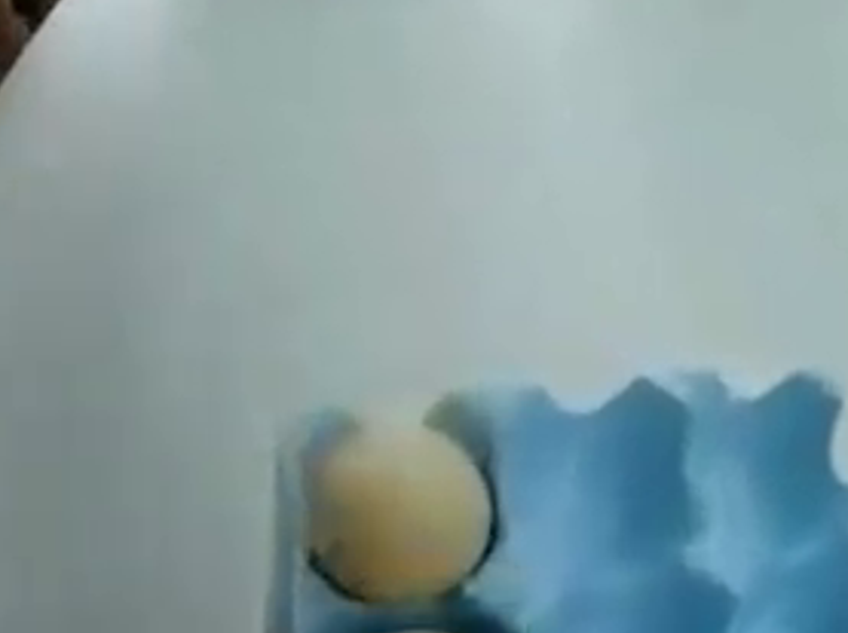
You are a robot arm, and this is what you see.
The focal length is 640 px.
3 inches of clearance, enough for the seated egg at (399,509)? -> yes
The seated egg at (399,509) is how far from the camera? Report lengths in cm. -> Roughly 12.4 centimeters from the viewpoint.
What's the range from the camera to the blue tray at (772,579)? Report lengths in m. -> Maybe 0.132 meters.
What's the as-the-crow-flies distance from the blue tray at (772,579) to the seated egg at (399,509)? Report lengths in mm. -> Close to 92 millimeters.
